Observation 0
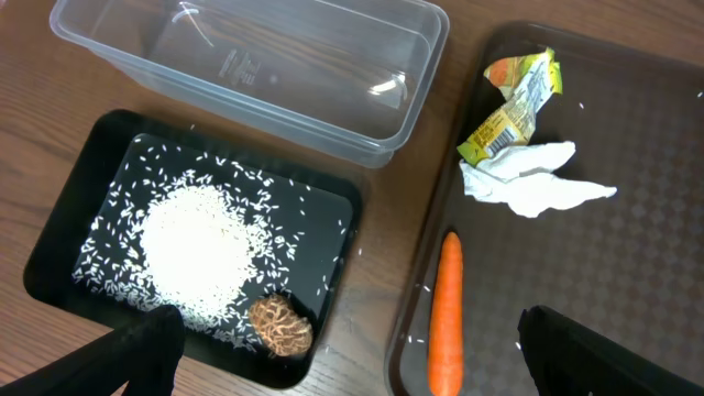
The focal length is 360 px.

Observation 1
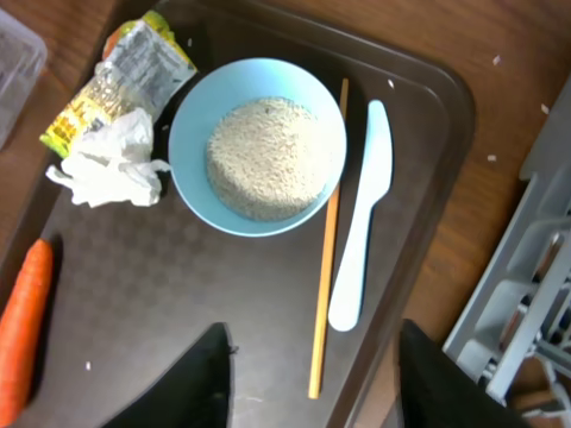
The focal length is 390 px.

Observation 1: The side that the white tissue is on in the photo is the left.
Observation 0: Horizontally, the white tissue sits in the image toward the right.
